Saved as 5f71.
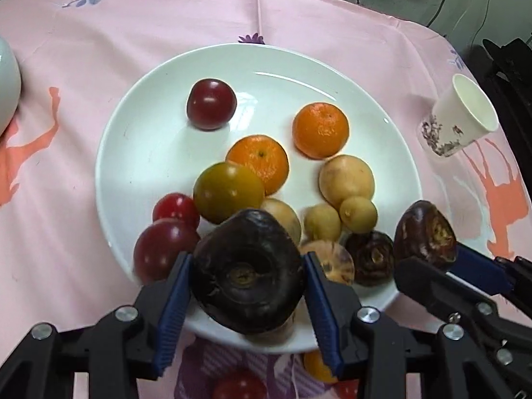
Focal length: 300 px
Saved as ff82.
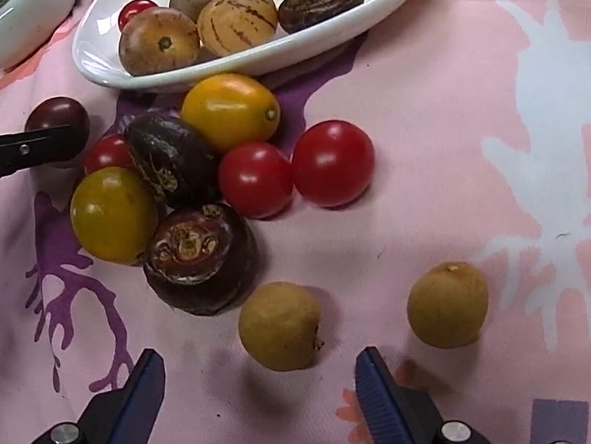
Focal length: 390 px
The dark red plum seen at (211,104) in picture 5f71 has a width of 3.7 centimetres.
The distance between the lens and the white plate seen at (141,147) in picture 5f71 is 21.2 centimetres.
